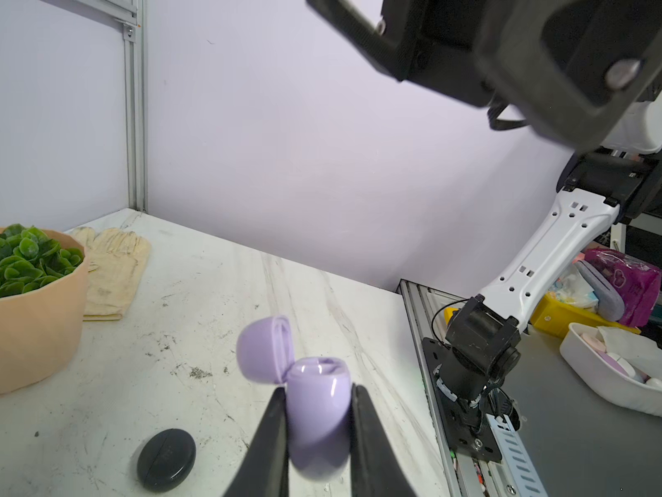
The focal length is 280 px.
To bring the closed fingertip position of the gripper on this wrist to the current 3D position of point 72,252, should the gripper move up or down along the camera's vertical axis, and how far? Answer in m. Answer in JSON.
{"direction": "up", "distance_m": 0.046}

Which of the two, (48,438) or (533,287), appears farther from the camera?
(533,287)

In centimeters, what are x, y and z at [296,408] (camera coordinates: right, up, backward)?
(-1.0, -4.3, -8.1)

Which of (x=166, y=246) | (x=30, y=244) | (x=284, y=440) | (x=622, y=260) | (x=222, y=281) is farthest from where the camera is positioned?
(x=622, y=260)

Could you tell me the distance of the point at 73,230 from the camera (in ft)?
1.703

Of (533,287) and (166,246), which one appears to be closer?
(533,287)

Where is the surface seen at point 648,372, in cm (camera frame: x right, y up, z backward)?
(65.9, -24.0, -60.8)

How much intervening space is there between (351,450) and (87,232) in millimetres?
651

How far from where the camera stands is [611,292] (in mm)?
658

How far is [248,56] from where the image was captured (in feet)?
1.908

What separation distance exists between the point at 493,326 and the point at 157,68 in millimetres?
798

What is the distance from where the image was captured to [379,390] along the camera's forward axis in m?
0.423

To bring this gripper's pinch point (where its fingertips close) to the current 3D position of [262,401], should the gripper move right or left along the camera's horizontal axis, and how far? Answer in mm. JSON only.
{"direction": "left", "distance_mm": 83}

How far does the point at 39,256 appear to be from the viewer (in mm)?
286

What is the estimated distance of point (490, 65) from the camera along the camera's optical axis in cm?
7.6

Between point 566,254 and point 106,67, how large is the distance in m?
0.855

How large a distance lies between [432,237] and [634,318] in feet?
1.537

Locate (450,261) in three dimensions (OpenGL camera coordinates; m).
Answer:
(0.304, -0.030, -0.726)

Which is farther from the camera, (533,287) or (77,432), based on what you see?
(533,287)

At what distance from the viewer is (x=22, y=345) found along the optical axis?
25.7 centimetres

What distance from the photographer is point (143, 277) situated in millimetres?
482

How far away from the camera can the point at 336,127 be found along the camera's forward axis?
62.2 centimetres

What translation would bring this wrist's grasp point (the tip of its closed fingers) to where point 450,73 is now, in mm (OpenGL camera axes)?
(66, 134, -51)

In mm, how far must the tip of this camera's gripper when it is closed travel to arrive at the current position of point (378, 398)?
358

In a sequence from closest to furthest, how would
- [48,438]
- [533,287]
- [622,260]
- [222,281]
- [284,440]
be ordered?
[284,440] < [48,438] < [533,287] < [222,281] < [622,260]

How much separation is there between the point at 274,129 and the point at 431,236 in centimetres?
44.8

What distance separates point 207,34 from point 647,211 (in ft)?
2.561
